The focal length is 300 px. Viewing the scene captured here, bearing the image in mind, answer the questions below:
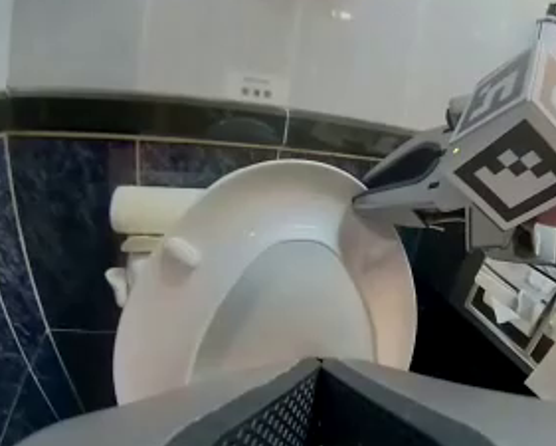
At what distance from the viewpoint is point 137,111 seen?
0.43 m

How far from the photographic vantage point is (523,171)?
0.13 meters

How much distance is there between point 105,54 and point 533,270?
746 mm

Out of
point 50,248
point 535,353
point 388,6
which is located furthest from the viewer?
point 50,248

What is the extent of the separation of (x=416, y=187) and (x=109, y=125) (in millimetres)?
449

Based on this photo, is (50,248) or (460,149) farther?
(50,248)

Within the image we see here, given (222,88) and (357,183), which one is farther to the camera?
(222,88)

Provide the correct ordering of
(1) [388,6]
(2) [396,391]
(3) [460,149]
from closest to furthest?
(2) [396,391]
(3) [460,149]
(1) [388,6]

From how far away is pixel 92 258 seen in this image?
519 millimetres

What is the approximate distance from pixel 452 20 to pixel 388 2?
151 millimetres

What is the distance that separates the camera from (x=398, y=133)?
21.02 inches

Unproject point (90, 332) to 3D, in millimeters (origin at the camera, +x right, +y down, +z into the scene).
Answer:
(-407, 234, 585)

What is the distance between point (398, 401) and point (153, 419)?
6.6cm

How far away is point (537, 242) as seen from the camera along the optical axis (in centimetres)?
19.0

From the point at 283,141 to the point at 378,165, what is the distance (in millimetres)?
252

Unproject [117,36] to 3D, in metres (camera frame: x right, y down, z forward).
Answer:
(-0.246, -0.272, 0.380)

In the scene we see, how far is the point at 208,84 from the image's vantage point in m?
0.44

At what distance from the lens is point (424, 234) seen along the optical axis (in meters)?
0.65

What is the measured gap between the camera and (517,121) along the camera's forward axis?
11.3cm

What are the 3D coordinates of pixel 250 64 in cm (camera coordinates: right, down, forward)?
(-4.8, -24.8, 43.7)

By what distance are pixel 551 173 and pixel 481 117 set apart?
4.9 centimetres

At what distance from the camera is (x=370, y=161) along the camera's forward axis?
549 mm
